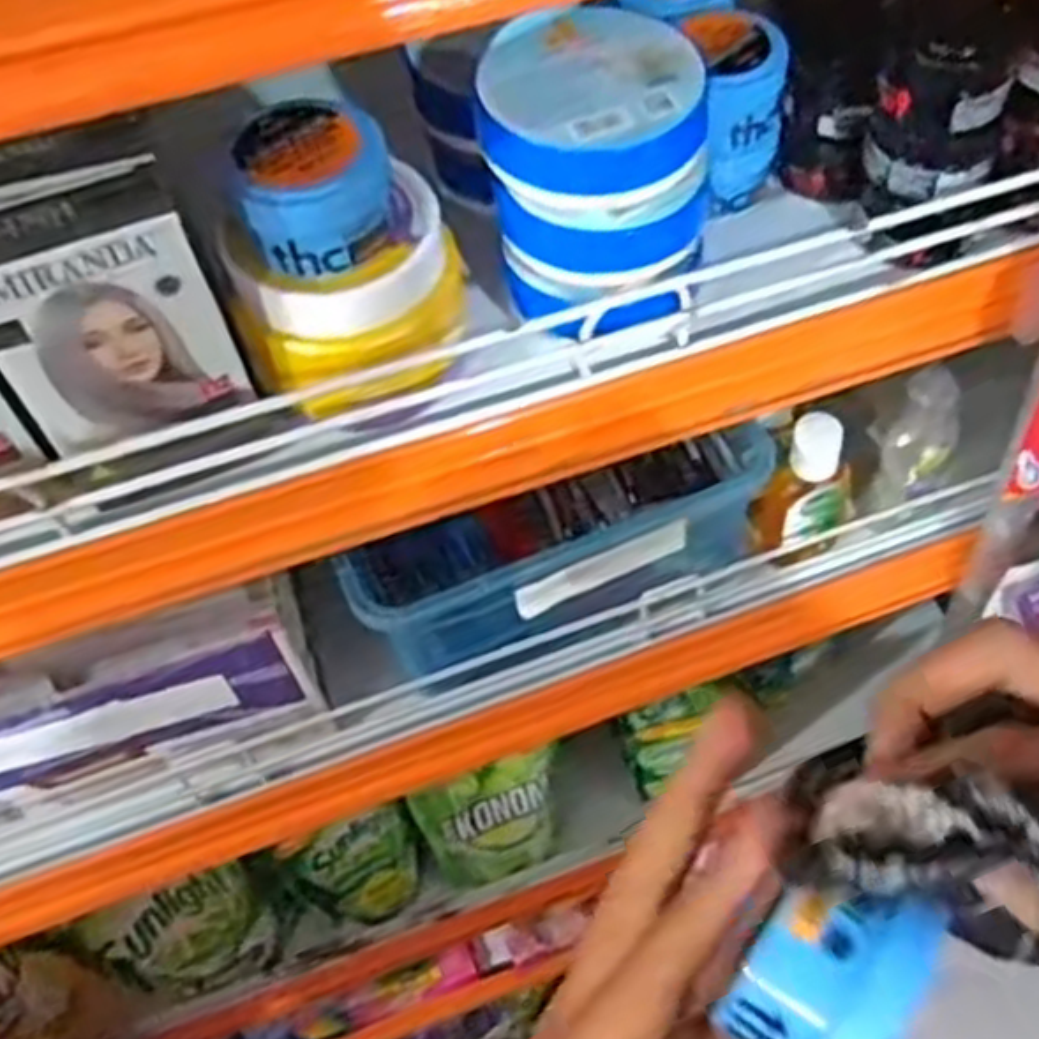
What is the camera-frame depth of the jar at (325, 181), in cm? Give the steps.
Opposite edges: (310, 100), (310, 284)
Real span across the line of sight: about 6.0 cm
Span in pixels = 284 - 100 = 184 px
Focal length: about 1160 px
Distance from the camera = focal length * real span / span in pixels = 1160 * 6.0 / 184 = 37.8 cm
